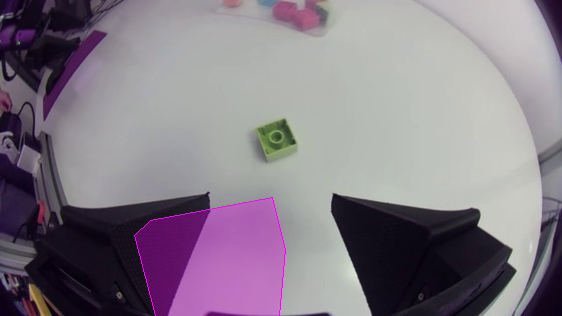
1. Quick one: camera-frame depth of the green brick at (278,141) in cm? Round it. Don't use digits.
Twenty-one centimetres.
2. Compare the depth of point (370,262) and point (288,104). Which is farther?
Point (288,104).
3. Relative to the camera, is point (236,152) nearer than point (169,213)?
Nope.
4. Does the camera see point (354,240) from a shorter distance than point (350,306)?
Yep.
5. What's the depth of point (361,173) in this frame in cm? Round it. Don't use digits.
Nineteen centimetres.
